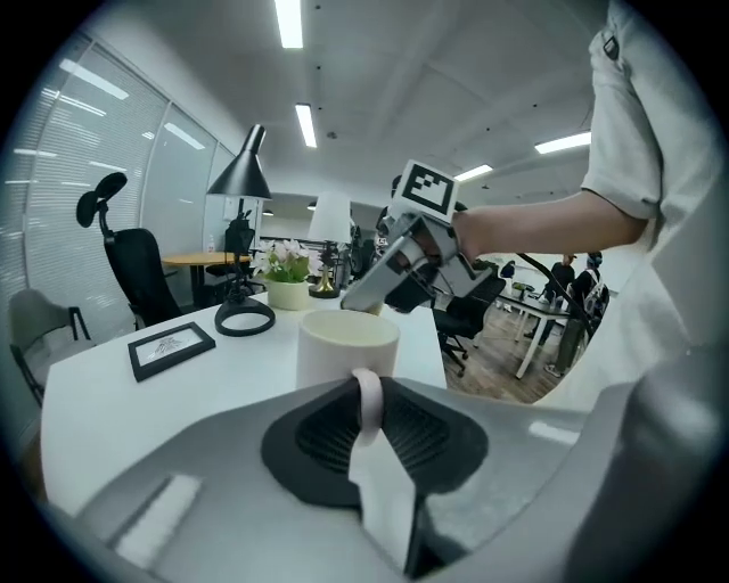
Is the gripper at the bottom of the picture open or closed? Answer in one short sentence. It looks closed around the handle of the cup.
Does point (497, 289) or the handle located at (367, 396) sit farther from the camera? Point (497, 289)
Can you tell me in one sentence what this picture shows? A fisheye view of an office shows a white desk with a cup, lamps, a flowering plant and a framed picture, while a person reaches in with a hand-held device bearing a square black-and-white marker.
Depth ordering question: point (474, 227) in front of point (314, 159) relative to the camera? Yes
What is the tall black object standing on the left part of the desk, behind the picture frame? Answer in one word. Lamp
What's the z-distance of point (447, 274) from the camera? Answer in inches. Approximately 7.3 in
